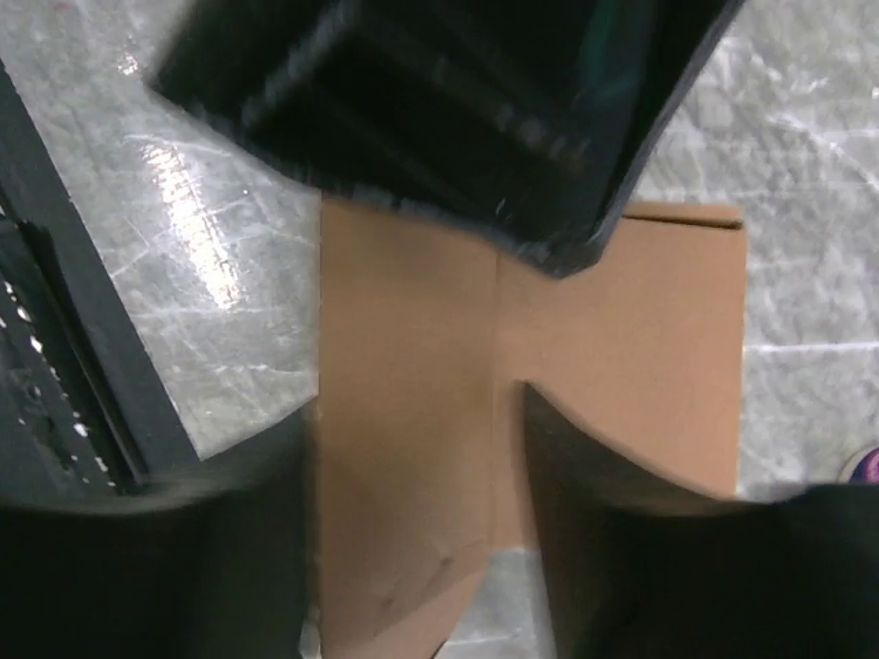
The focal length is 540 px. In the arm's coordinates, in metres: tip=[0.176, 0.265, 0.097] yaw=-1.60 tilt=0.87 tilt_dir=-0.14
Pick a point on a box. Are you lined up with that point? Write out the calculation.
Box: at (624, 356)
Going straight down, the gripper lands at: (430, 393)
Error right in the image ≈ 0.066 m
Error up in the image ≈ 0.009 m
Image right, in the arm's axes = (cos(yaw), sin(yaw)) = (cos(-1.60), sin(-1.60)) = (-0.029, -1.000)
Image up, in the arm's axes = (-sin(yaw), cos(yaw)) = (1.000, -0.029)
Move = error right × image right + error up × image up = 0.066 × (-0.029, -1.000) + 0.009 × (1.000, -0.029) = (0.007, -0.066) m
New position = tip + move = (0.176, 0.265) + (0.007, -0.066) = (0.183, 0.199) m
Distance to move = √(0.007² + (-0.066)²) = 0.066 m
Lined up (within 0.02 m)? 0.066 ≥ 0.02, so no
